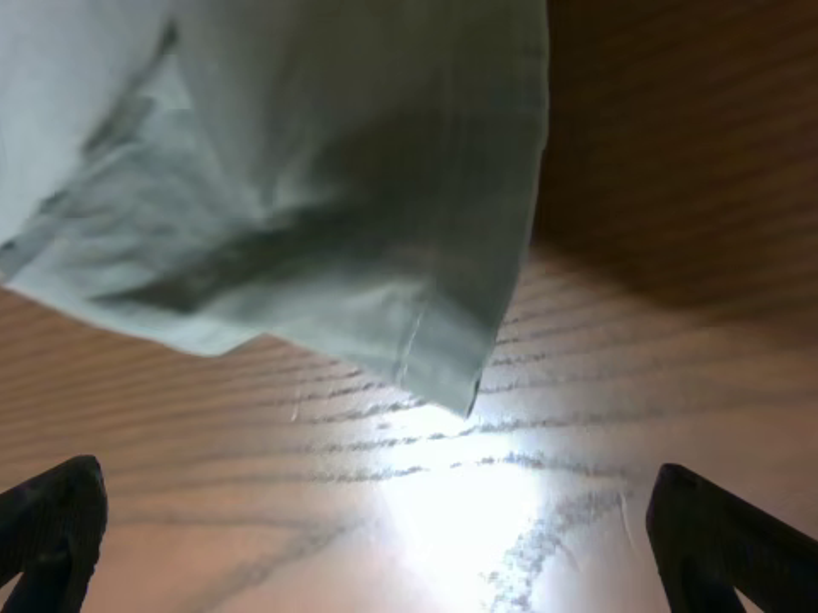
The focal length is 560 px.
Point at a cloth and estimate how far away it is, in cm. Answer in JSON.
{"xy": [297, 203], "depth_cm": 15.2}
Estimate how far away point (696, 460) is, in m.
0.142
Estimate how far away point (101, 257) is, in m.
0.167
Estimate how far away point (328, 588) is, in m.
0.178
